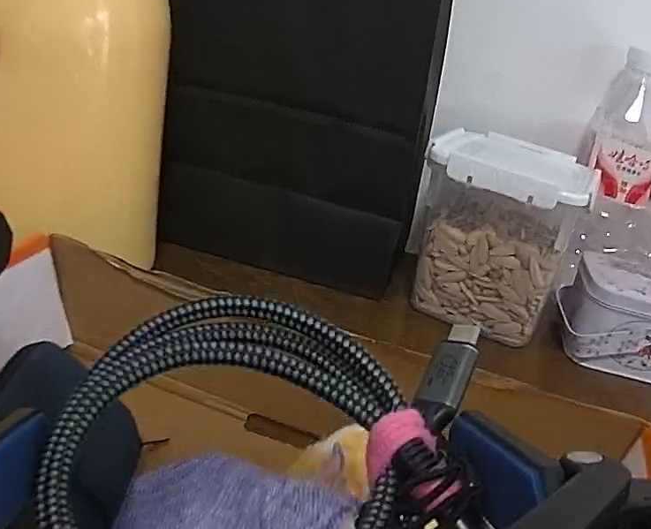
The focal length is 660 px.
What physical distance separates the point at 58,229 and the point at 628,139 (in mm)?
429

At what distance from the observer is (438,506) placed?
118 millimetres

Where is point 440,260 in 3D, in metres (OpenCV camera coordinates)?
(0.082, -0.002, 0.468)

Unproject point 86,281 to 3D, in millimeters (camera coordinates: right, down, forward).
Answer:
(-130, 9, 341)

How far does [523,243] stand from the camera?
43.7 centimetres

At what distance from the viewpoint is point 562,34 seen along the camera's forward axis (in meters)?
0.502

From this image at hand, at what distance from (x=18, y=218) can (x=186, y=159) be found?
0.159 m

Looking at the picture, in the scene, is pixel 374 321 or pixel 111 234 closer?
pixel 111 234

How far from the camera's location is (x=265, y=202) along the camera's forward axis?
1.636 ft

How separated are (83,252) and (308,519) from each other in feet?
0.708

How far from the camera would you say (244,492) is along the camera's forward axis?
21.5cm

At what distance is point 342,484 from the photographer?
0.203 meters

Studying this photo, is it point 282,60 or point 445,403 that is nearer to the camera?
point 445,403

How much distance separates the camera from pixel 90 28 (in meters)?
0.352

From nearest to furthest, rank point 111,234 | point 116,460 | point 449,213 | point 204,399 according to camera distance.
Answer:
point 116,460 < point 204,399 < point 111,234 < point 449,213

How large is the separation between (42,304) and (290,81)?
24.1 centimetres

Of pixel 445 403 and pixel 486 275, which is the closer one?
pixel 445 403

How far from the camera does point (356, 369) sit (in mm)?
144

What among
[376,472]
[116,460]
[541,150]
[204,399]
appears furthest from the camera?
[541,150]

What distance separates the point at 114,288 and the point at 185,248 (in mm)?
196

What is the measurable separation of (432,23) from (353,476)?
0.314 meters

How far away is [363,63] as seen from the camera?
17.46 inches

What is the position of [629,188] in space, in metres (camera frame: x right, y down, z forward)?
(0.244, -0.059, 0.483)
